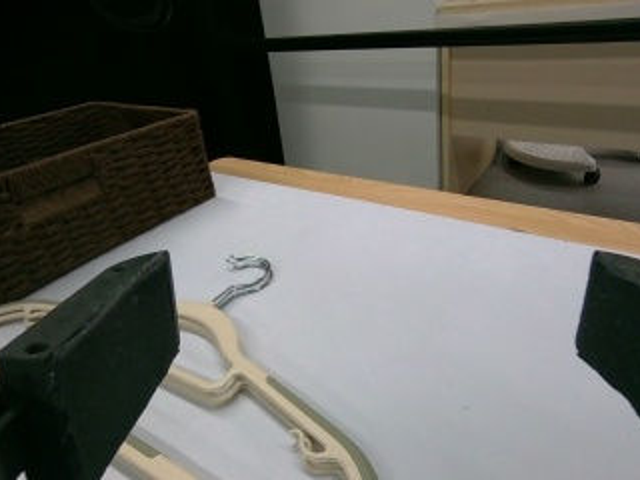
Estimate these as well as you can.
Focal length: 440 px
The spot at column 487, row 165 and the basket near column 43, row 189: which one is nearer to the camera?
the basket near column 43, row 189
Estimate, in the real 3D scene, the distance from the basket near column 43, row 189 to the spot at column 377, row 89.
131.0 centimeters
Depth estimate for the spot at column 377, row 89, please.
155.5 centimeters
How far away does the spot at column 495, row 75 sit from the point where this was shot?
134.7 centimeters
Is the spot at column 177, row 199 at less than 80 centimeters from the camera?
yes
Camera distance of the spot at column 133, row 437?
28.7 centimeters
